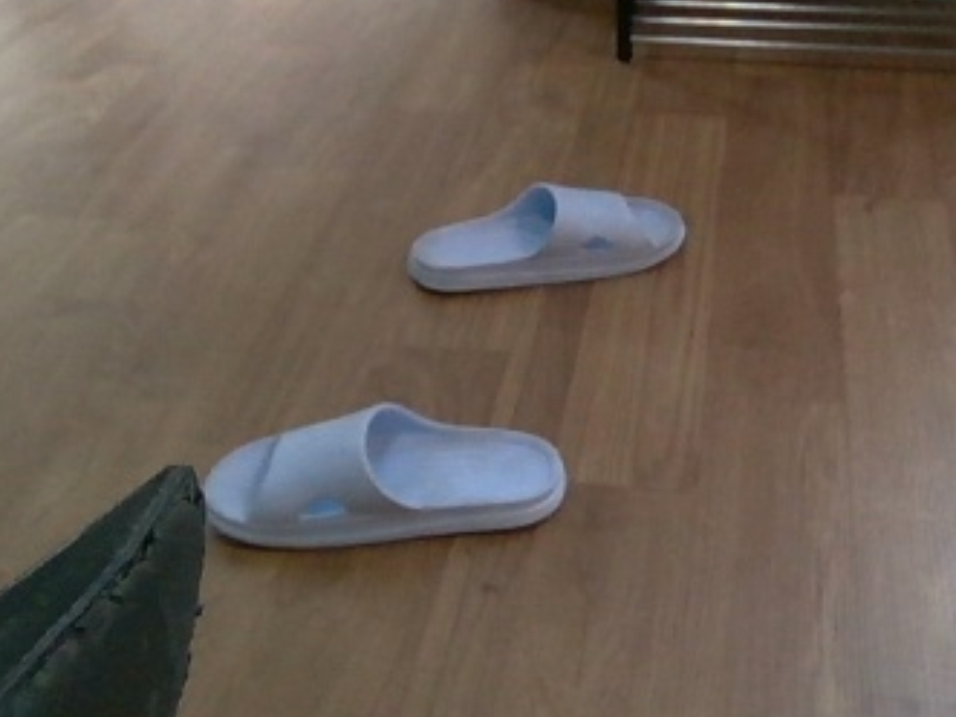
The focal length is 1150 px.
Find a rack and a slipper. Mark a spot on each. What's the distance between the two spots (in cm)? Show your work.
Rack: pixel (665, 15), depth ≈ 150.4 cm
Slipper: pixel (385, 472), depth ≈ 75.8 cm
Offset across the image ≈ 50.8 cm
Depth offset = 150.4 - 75.8 = 74.6 cm
Straight-line distance = √(offset across the image² + depth offset²) = √(50.8² + 74.6²) = 90.3 cm
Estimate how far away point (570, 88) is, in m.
1.336
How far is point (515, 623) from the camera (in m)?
0.708
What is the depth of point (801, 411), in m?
0.858
